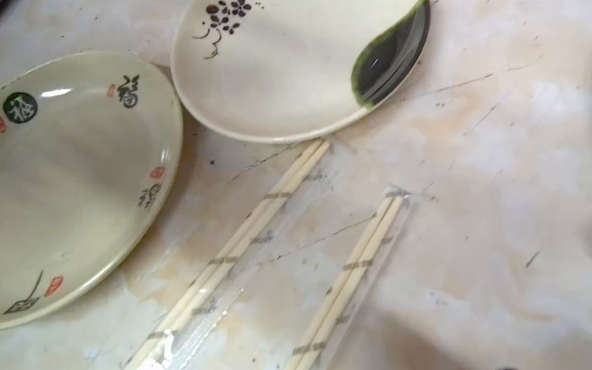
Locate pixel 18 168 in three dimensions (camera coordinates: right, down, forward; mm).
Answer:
(-157, -9, 255)

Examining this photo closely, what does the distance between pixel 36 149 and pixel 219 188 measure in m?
0.122

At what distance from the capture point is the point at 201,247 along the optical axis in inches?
7.85

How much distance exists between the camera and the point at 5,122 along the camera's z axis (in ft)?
0.879

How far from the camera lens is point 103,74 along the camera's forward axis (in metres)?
0.263

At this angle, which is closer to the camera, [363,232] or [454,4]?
[363,232]

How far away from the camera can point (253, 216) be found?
19.6cm

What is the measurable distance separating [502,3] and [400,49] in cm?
7.6

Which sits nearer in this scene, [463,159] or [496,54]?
[463,159]

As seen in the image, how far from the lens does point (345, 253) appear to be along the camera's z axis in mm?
176

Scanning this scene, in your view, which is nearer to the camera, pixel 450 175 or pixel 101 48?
pixel 450 175

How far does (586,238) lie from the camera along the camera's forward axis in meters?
0.146

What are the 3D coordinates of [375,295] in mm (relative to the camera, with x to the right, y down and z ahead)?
(36, 46, 164)

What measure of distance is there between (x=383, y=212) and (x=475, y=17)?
0.431 feet

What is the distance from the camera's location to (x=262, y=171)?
0.209 meters

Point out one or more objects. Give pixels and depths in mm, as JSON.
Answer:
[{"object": "table", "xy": [495, 208], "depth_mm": 163}]

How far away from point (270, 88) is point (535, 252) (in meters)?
0.164

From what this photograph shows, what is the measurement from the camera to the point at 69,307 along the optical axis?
0.208 m
